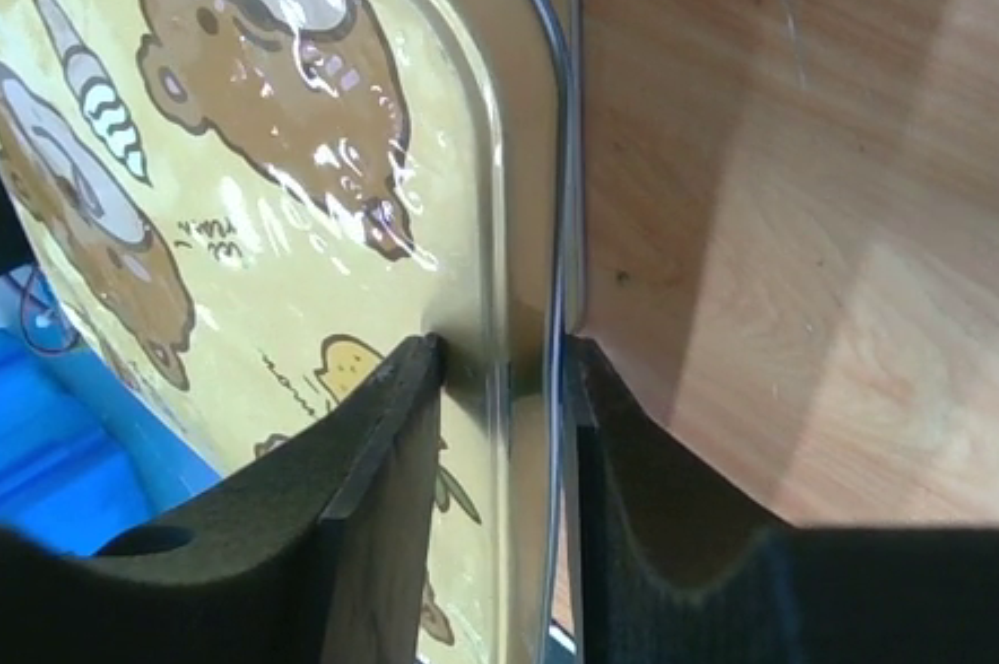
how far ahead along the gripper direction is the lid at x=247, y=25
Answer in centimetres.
3.1 centimetres
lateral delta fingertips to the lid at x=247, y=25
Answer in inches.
left 1.4 inches
